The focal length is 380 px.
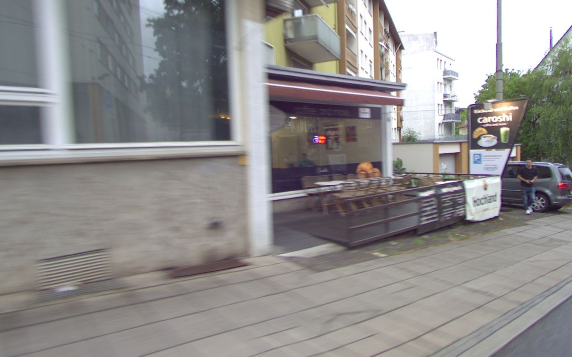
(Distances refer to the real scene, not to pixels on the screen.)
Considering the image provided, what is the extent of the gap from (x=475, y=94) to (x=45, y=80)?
65.6 metres

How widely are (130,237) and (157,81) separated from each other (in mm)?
2055

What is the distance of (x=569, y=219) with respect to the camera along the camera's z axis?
11.3 metres

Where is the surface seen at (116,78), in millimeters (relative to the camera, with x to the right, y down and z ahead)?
(-2191, -1251, 4936)

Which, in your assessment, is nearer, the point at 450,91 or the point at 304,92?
the point at 304,92

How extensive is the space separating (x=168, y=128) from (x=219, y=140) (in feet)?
3.19

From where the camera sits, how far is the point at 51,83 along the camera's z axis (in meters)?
4.21

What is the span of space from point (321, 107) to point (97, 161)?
270 inches

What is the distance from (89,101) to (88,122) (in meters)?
0.26

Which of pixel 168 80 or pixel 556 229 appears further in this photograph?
pixel 556 229

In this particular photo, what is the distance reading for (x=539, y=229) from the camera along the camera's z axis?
918cm

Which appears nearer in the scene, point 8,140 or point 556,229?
point 8,140

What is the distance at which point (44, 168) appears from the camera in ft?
13.2

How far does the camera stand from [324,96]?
8.65 meters

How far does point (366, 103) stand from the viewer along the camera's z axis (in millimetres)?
9619

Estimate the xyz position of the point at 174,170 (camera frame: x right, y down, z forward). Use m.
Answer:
(-1.45, -0.11, 4.98)

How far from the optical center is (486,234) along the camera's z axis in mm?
8369

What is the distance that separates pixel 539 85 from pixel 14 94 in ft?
135

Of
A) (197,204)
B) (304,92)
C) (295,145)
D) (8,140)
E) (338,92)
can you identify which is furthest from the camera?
(295,145)

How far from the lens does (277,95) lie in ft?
25.6

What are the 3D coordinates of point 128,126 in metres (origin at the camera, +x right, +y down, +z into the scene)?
(-2.08, -0.66, 5.05)

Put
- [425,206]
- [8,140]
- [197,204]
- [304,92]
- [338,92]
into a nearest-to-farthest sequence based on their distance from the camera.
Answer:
1. [8,140]
2. [197,204]
3. [425,206]
4. [304,92]
5. [338,92]

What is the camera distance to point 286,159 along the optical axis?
15.4 meters
